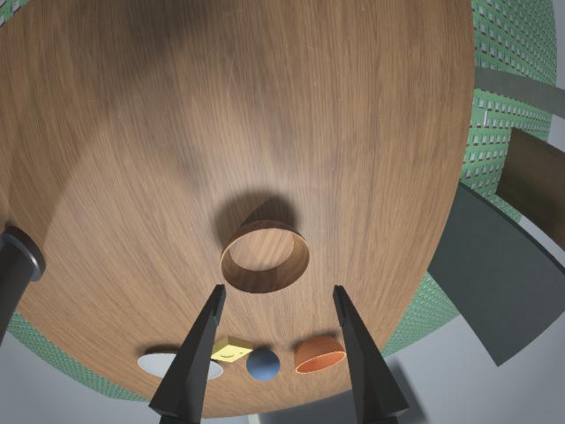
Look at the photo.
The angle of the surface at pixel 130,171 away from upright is 90°.
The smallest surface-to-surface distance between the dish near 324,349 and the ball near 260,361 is 34 mm.
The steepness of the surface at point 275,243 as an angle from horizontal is 0°.
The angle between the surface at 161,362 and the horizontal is 2°.
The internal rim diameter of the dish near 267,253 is 89 mm.
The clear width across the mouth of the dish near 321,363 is 107 mm.
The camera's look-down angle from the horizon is 55°.
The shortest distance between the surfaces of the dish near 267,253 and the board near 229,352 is 169 mm.
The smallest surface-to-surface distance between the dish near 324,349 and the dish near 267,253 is 235 mm.
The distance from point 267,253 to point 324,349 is 276 mm.
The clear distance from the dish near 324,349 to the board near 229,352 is 102 mm.
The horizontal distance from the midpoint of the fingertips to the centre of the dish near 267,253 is 29 mm.
